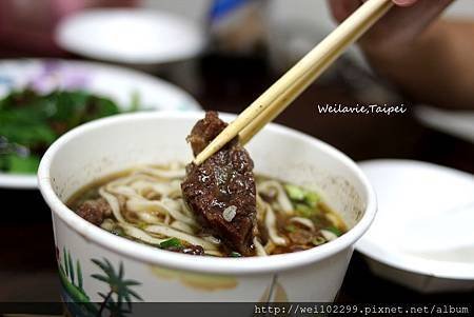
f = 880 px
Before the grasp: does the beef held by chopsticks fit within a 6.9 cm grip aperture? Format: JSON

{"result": true}

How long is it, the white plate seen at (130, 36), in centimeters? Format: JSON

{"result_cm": 14}

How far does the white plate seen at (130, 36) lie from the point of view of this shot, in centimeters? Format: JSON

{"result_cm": 88}

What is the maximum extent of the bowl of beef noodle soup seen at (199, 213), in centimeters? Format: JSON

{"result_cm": 15}

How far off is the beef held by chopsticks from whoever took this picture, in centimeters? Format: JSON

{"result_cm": 39}

